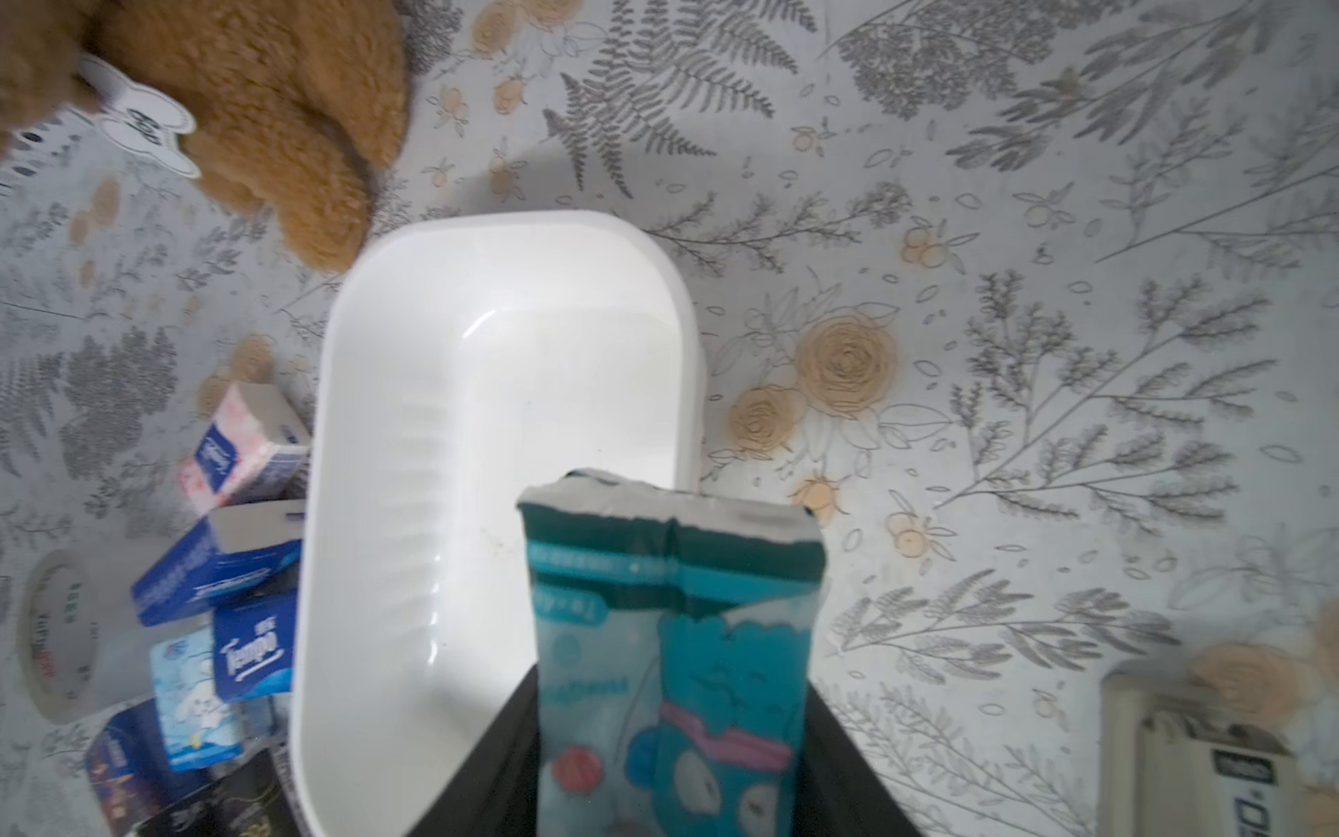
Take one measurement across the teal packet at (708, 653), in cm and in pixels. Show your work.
Actual size ≈ 4.0 cm
Edge pixels: (538, 653), (808, 653)
Size in pixels = 808 - 538 = 270 px
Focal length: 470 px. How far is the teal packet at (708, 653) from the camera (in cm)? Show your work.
Depth = focal length * actual size / size in pixels = 470 * 4.0 / 270 = 7.0 cm
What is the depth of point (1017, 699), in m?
0.171
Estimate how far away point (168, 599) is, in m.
0.248
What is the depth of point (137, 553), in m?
0.306
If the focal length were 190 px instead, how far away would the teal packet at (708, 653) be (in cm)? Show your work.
Depth = focal length * actual size / size in pixels = 190 * 4.0 / 270 = 2.8 cm
